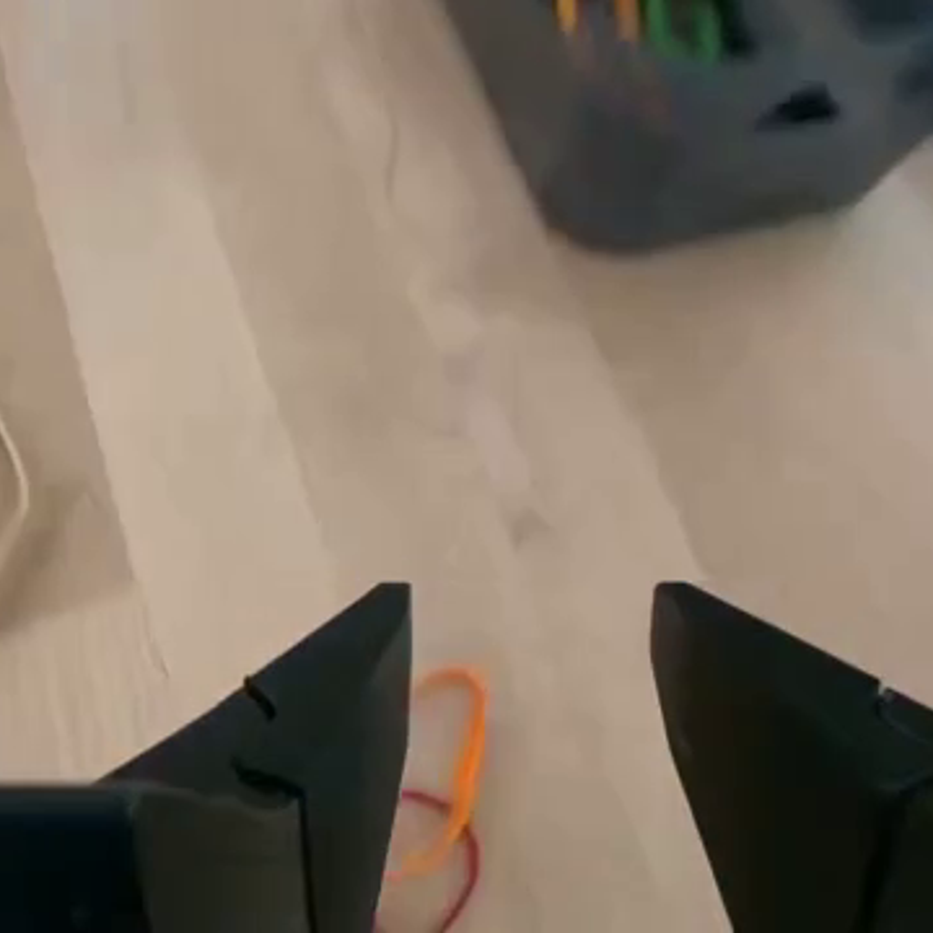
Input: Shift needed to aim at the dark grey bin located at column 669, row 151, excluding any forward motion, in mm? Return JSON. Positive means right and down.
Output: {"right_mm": 45, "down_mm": -58}
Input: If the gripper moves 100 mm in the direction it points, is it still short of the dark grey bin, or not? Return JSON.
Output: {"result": true}
